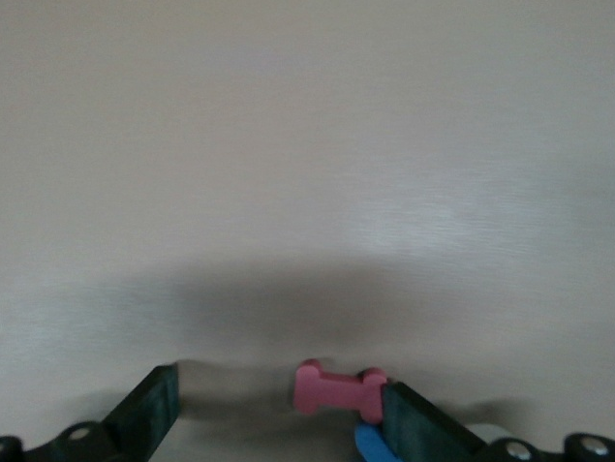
<question>how far apart the surface at (81, 155) and the surface at (323, 109)
Roughly is fine.</question>
<answer>The surface at (81, 155) and the surface at (323, 109) are 0.11 m apart.</answer>
<question>How far does the camera sit from the surface at (81, 155)? Roughly is fine.</question>
<answer>From where the picture was taken, the surface at (81, 155) is about 0.16 m away.</answer>
<question>What depth does the camera see the surface at (259, 272) at? Roughly is fine.</question>
<answer>The distance from the camera to the surface at (259, 272) is 0.15 m.</answer>
<question>Please report the distance between the lens and the surface at (107, 192). Roughly is fine.</question>
<answer>From the viewpoint of this photo, the surface at (107, 192) is 0.16 m away.</answer>
<question>In terms of distance from the camera, does the surface at (47, 229) exceed the surface at (551, 375)? Answer yes or no.</question>
<answer>Yes.</answer>
